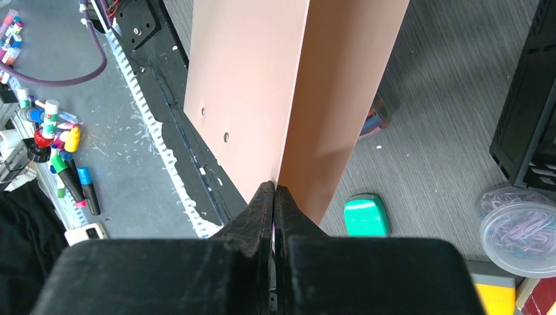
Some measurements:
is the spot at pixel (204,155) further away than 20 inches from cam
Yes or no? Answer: No
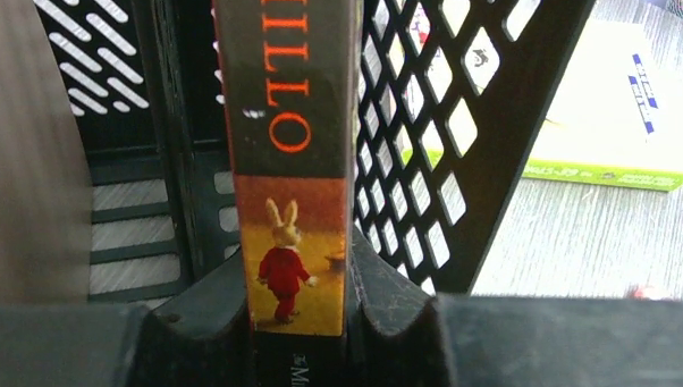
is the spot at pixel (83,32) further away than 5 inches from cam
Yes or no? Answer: Yes
